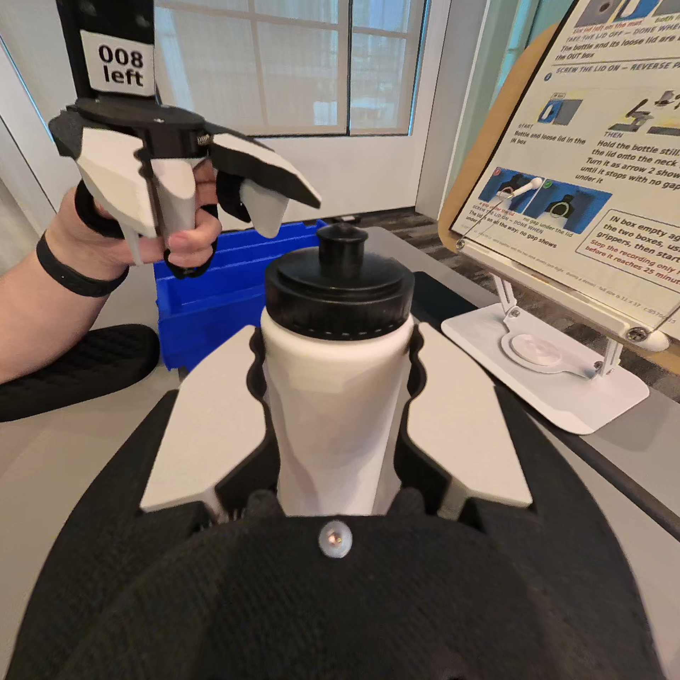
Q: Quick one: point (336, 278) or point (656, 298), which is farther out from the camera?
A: Point (656, 298)
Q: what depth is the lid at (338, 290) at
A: ~4.0 in
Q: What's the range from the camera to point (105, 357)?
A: ~14.2 in
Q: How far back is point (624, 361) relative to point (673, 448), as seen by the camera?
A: ~45.8 in
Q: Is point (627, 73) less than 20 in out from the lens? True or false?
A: True
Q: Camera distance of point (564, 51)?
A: ~10.9 in
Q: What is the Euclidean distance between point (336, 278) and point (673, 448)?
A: ~16.7 in
